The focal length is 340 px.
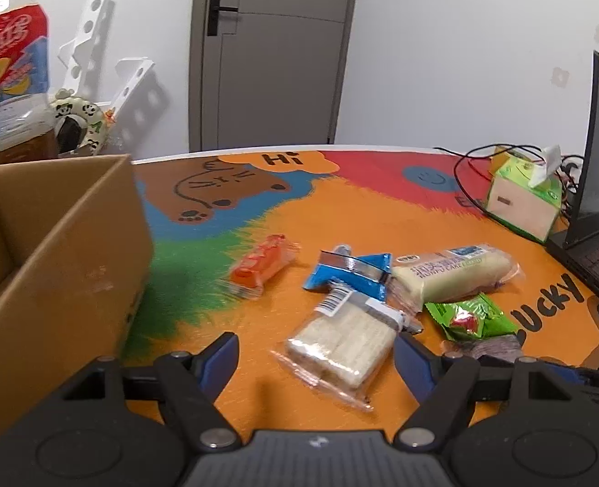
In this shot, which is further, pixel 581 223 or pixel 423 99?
pixel 423 99

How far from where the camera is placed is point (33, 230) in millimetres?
211

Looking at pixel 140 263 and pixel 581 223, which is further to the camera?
pixel 581 223

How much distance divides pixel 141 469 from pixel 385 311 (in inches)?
6.97

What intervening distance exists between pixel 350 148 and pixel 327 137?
1.598 metres

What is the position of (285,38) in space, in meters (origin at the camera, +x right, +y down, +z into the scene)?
(-0.092, -1.117, 1.615)

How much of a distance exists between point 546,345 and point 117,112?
1.764 m

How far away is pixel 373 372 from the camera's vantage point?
0.583ft

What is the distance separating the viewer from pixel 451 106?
3.612 ft

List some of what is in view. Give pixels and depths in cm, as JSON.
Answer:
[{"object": "open cardboard box", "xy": [75, 273], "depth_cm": 12.8}]

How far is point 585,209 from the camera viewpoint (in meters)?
0.305

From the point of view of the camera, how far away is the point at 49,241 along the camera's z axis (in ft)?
0.359

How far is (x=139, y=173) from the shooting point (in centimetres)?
40.7

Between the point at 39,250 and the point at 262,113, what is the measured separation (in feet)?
6.193

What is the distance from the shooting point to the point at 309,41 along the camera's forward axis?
1660mm

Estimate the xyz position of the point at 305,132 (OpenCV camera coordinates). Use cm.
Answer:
(3.0, -67.6, 199.3)

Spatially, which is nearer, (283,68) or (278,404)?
(278,404)

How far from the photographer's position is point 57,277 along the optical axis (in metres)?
0.113
